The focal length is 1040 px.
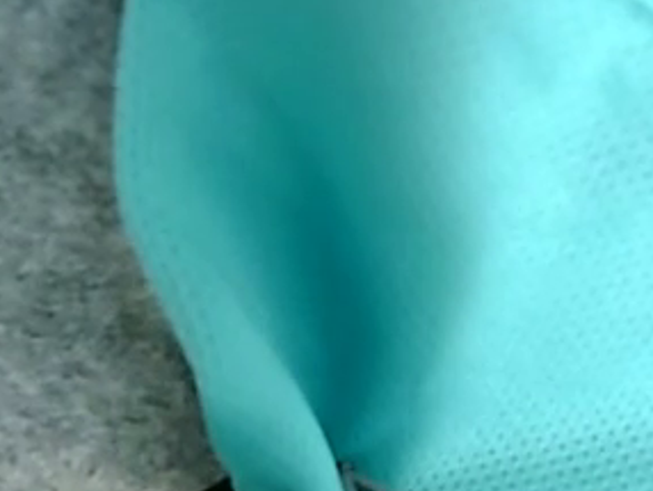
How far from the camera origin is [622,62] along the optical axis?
0.378 ft

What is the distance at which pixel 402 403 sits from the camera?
0.398ft

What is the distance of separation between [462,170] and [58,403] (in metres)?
0.05

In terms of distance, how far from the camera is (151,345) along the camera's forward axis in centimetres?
11.1

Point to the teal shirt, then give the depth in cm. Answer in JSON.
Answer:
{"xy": [633, 206], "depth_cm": 11.9}

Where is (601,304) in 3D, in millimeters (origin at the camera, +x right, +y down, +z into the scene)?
(32, 7, 120)

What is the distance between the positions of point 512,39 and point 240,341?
0.143 ft

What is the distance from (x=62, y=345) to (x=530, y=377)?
0.05m

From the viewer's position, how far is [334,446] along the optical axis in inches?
4.82

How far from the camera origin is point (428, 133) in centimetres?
11.4

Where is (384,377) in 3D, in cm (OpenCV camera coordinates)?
(0.7, 1.6, 12.1)

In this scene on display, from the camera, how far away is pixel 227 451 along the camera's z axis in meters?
0.11

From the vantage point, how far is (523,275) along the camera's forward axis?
119mm

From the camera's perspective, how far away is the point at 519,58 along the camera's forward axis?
0.372 feet
